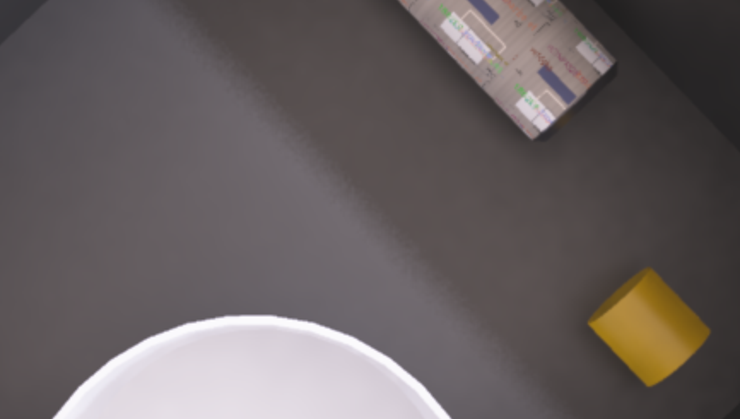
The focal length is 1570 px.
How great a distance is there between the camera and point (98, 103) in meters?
0.766

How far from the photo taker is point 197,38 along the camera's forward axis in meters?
0.770

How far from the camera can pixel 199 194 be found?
76.4cm

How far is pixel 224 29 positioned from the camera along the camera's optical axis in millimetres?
770

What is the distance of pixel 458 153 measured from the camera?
30.31 inches

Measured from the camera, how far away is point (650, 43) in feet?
2.486

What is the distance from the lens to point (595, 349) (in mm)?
766

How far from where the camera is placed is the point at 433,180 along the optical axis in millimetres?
769

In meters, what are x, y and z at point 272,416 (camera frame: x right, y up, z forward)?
(-0.047, -0.100, 0.754)

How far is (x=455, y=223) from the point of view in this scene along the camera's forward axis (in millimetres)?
768
